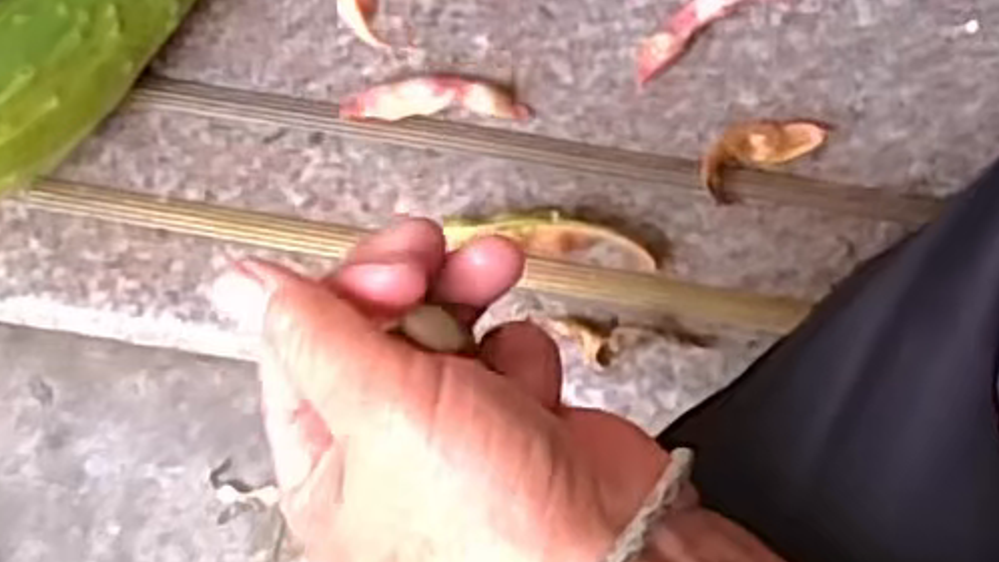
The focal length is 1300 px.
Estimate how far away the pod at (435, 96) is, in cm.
50.1
